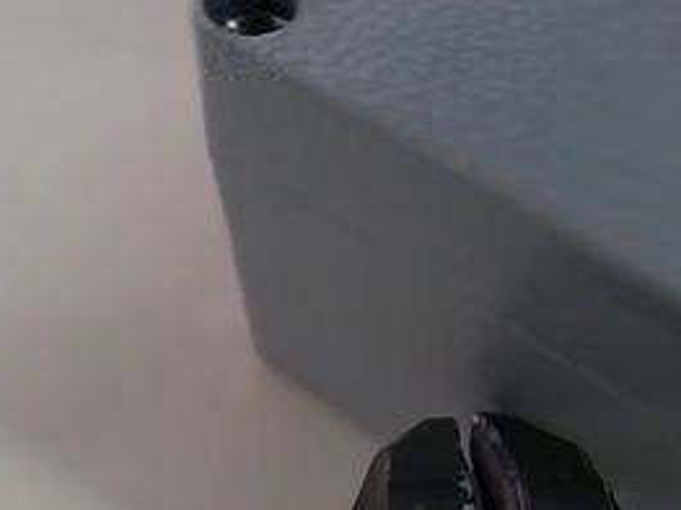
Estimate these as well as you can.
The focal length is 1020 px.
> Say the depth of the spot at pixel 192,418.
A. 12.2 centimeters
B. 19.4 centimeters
A. 12.2 centimeters
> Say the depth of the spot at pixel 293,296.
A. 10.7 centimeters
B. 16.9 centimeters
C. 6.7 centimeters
A. 10.7 centimeters
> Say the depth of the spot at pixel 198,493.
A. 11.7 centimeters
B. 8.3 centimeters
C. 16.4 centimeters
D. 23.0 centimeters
A. 11.7 centimeters
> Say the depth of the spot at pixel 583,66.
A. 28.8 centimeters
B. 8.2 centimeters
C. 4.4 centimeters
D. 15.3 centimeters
B. 8.2 centimeters
